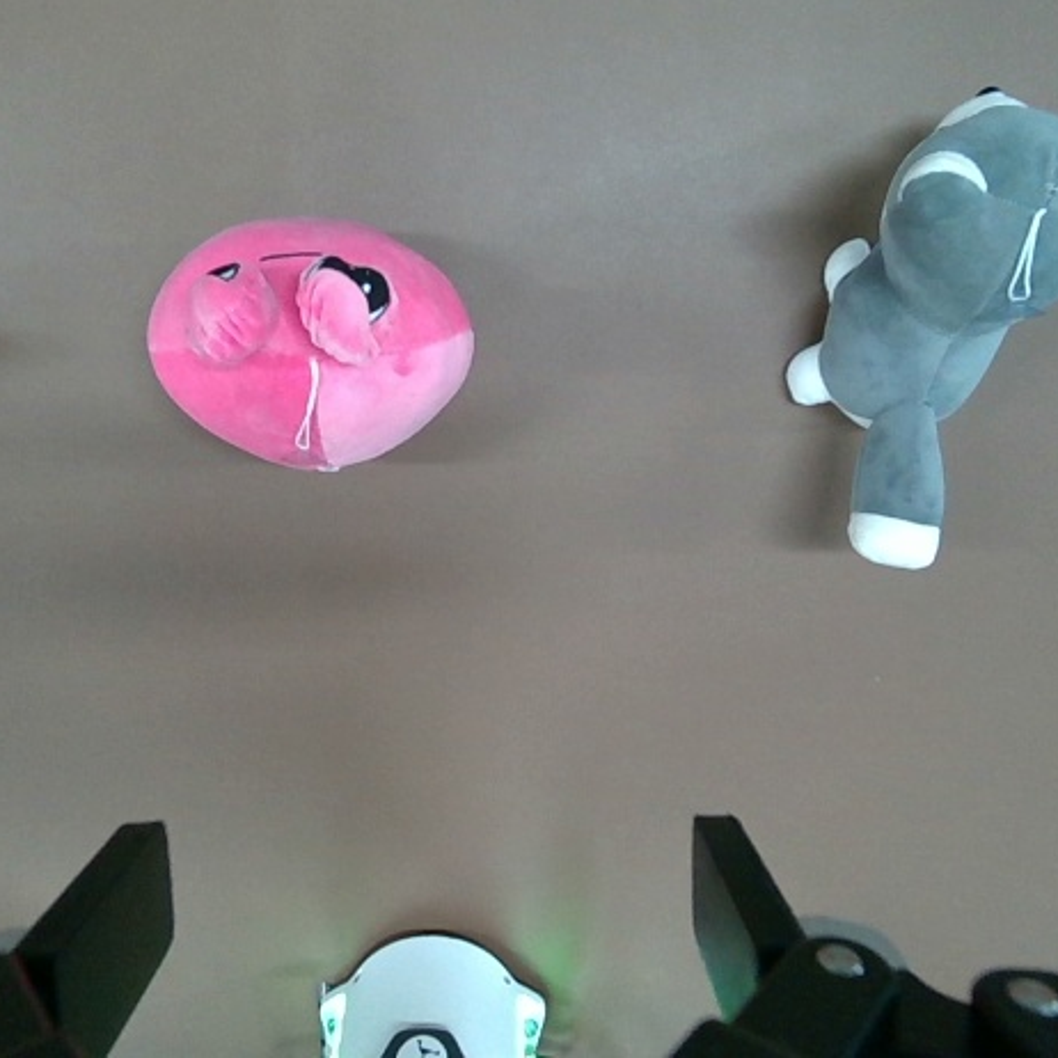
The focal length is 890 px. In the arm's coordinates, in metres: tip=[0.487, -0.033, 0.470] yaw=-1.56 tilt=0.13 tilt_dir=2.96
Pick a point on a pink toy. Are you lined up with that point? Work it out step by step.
Pink toy: at (310, 337)
Where the gripper would land: (486, 432)
Offset right in the image ~ -0.083 m
Offset up in the image ~ 0.076 m
Image right, in the arm's axes = (cos(yaw), sin(yaw)) = (cos(-1.56), sin(-1.56)) = (0.011, -1.000)
Image up, in the arm's axes = (-sin(yaw), cos(yaw)) = (1.000, 0.011)
Move = offset right * image right + offset up * image up = -0.083 * (0.011, -1.000) + 0.076 * (1.000, 0.011) = (0.075, 0.084) m
Target = tip + move = (0.487, -0.033) + (0.075, 0.084) = (0.562, 0.051) m
Length of the move = sqrt(0.075**2 + 0.084**2) = 0.113 m
Lined up (within 0.02 m)? 0.113 >= 0.02, so no
